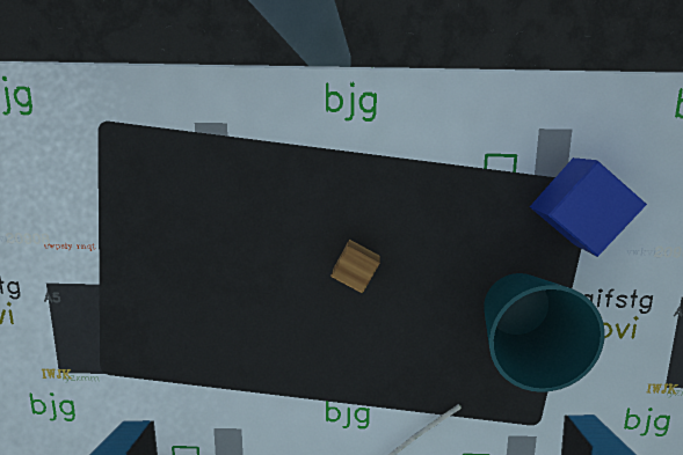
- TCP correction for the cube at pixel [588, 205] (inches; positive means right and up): [6.6, 1.6]
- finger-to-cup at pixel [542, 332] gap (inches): 13.3
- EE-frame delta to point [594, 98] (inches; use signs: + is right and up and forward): [7.3, 4.7, 11.9]
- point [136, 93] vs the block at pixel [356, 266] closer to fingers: block at pixel [356, 266]
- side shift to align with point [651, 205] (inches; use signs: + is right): 9.4
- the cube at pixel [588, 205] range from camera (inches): 15.0
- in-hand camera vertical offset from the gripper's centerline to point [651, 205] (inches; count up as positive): 1.5
